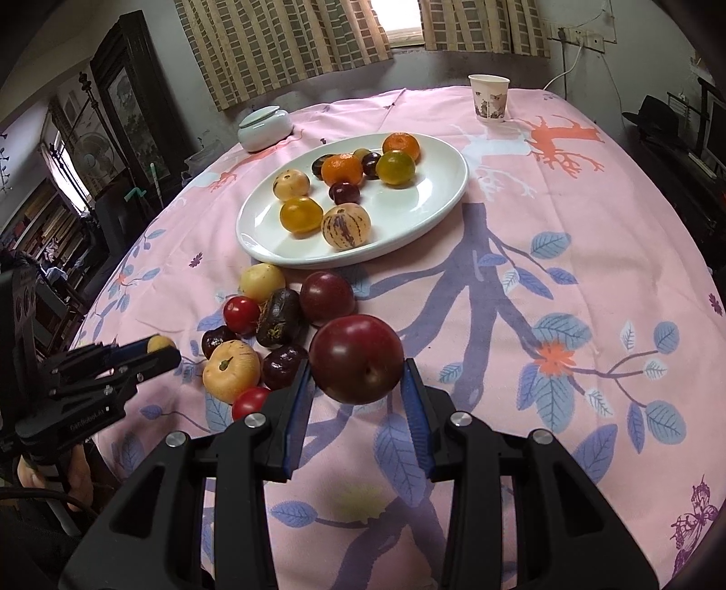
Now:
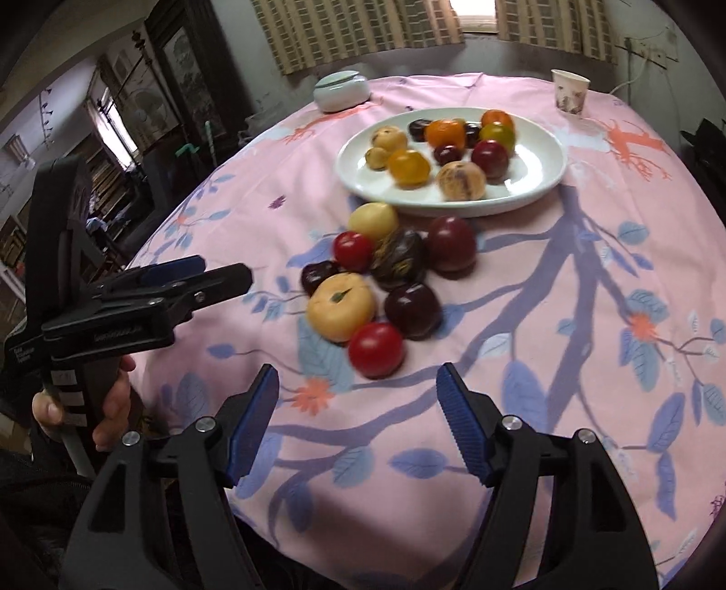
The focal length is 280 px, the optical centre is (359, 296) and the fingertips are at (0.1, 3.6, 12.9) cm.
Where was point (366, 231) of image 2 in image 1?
[251, 295]
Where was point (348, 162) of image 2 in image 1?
[248, 217]
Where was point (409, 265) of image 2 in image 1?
[280, 329]
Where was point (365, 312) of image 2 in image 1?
[248, 377]
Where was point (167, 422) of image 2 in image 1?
[121, 475]
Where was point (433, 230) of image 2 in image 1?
[305, 289]
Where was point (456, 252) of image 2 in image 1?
[328, 309]
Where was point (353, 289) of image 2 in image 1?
[235, 357]
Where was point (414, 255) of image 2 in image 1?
[285, 319]
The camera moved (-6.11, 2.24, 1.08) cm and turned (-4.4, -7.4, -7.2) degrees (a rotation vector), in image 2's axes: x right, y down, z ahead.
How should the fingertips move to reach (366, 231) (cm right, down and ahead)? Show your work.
In image 1: (251, 295)
Lens distortion: too large to triangulate
Estimated depth ≈ 21.0 cm
Right of the camera = (x − centre x) × depth ÷ focal length = (366 − 359) × 21.0 ÷ 280 = 0.5 cm
Down from the camera = (y − centre y) × depth ÷ focal length = (231 − 296) × 21.0 ÷ 280 = -4.9 cm
Offset = (right, down, depth) − fingertips = (0.5, -4.9, 21.0) − (0.1, 3.6, 12.9) = (0.4, -8.5, 8.1) cm
Between the fingers? no
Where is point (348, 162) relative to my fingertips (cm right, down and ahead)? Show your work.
In image 1: (248, 217)
Lens distortion: too large to triangulate
Estimated depth ≈ 29.4 cm
Right of the camera ≈ -1.3 cm
Down from the camera ≈ -15.3 cm
Offset = (right, down, depth) − fingertips = (-1.3, -15.3, 29.4) − (0.1, 3.6, 12.9) = (-1.4, -18.9, 16.5) cm
Between the fingers? no
